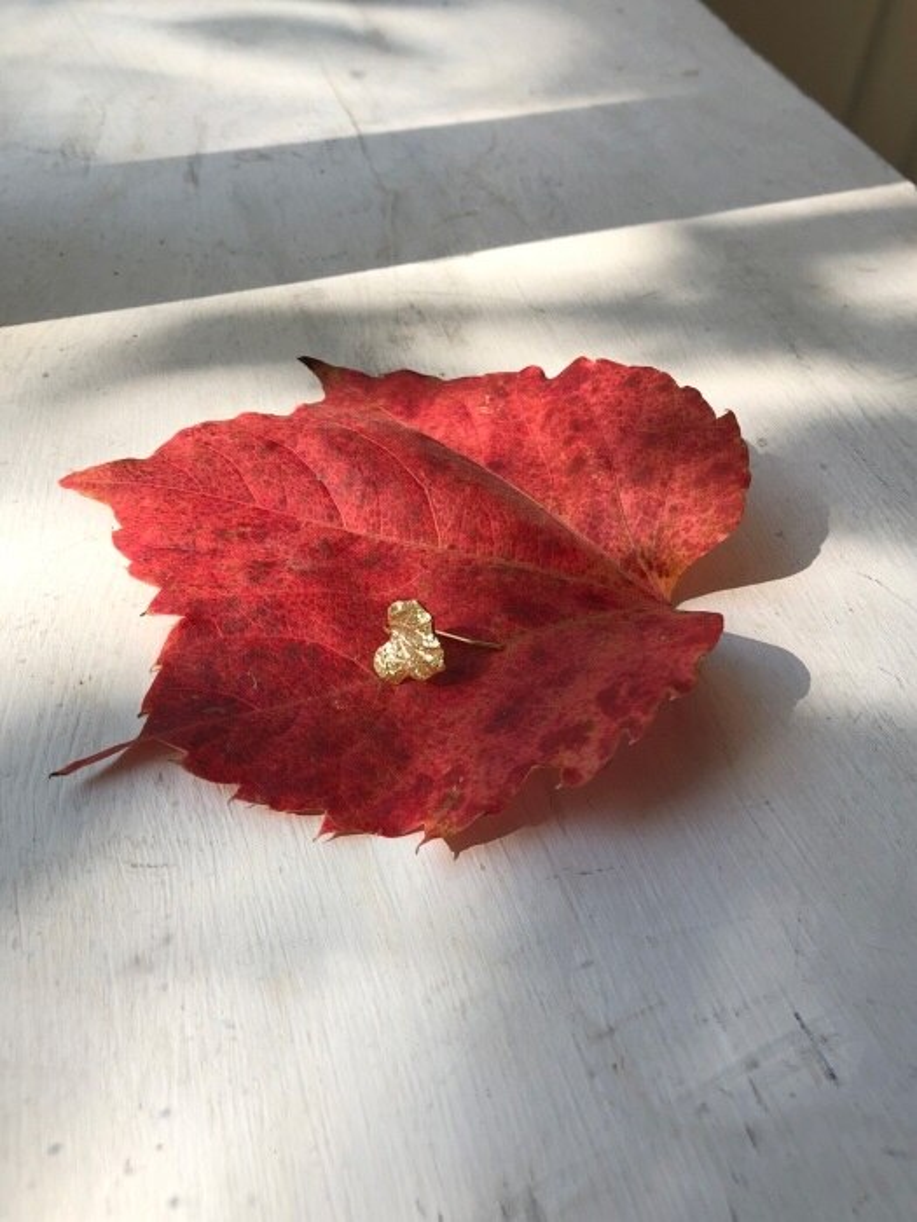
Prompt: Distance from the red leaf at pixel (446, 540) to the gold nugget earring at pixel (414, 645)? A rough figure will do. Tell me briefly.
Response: The distance is about 22 millimetres.

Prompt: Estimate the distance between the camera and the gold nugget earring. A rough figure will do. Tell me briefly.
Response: It's roughly 225 millimetres from the lens.

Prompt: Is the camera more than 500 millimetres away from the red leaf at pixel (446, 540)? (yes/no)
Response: no

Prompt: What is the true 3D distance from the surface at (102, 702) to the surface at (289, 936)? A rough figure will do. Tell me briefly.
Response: 42 millimetres or so.

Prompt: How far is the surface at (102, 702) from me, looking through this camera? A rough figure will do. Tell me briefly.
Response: That's 237 millimetres.

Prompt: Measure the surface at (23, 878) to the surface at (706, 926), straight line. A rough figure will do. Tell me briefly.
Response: They're about 77 millimetres apart.

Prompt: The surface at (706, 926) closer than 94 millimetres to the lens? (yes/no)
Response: no

